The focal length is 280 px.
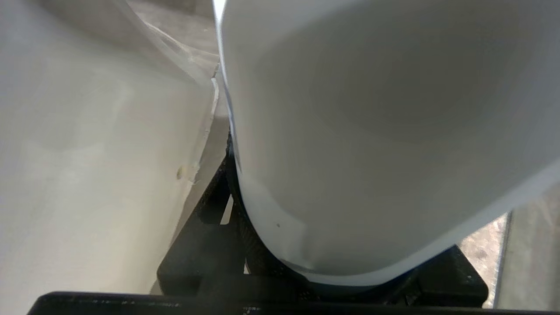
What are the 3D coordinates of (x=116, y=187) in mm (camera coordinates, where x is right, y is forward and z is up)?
(-147, 251, -26)

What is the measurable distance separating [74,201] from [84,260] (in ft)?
0.186

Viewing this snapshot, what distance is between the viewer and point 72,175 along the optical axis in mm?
217

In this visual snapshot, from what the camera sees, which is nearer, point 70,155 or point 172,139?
point 70,155

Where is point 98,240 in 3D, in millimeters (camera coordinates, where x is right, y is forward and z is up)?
(-162, 248, -73)

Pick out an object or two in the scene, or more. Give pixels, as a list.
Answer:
- white bottle [372, 131]

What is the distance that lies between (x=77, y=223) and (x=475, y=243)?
40.5 cm

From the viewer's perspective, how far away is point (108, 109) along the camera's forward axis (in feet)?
0.756

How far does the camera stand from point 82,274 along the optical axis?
0.242 m

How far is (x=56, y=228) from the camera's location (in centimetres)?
21.4

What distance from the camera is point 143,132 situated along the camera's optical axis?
26.4 cm

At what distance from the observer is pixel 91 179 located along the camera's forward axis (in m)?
0.230

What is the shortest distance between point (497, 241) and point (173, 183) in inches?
15.10

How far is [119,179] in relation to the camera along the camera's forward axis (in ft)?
0.829

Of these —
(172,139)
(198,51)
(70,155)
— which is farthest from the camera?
(198,51)

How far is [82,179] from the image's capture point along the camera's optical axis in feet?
0.734

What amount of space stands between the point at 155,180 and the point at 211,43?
0.231 meters

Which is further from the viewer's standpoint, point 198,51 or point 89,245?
point 198,51
